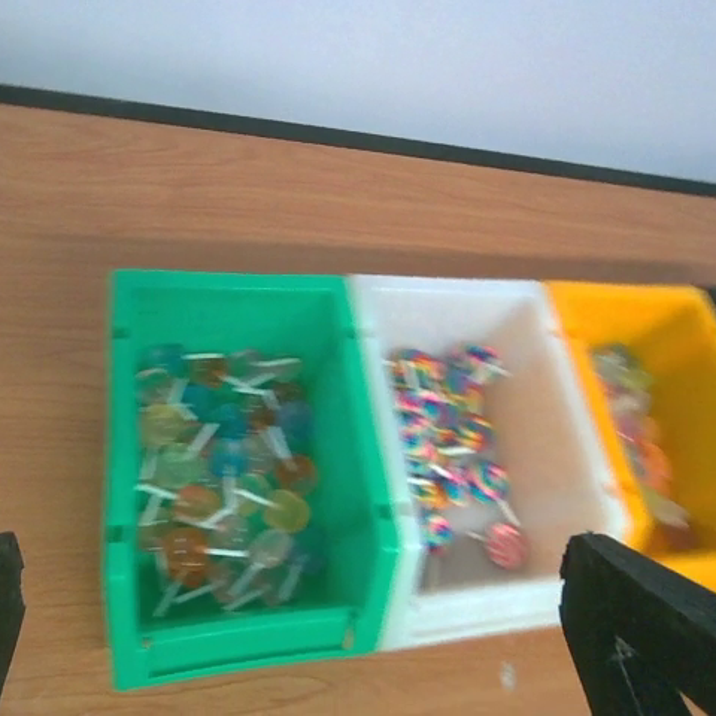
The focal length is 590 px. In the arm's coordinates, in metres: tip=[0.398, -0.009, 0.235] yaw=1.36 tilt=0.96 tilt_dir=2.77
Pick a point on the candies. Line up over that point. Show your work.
Candies: at (220, 479)
Spot straight below the gripper: (198, 640)
Offset right in the picture ≈ 0.008 m
Offset up in the picture ≈ 0.079 m
Picture right, in the arm's axes = (cos(yaw), sin(yaw)) = (cos(1.36), sin(1.36)) = (0.209, 0.978)
Picture up, in the arm's axes = (-sin(yaw), cos(yaw)) = (-0.978, 0.209)
Move = offset right × picture right + offset up × picture up = 0.008 × (0.209, 0.978) + 0.079 × (-0.978, 0.209) = (-0.076, 0.024) m
Goal = tip + move = (0.398, -0.009) + (-0.076, 0.024) = (0.322, 0.015) m
Length of the move = √((-0.076)² + 0.024²) = 0.080 m
Lined up before the move (within 0.02 m)? 0.080 ≥ 0.02, so no
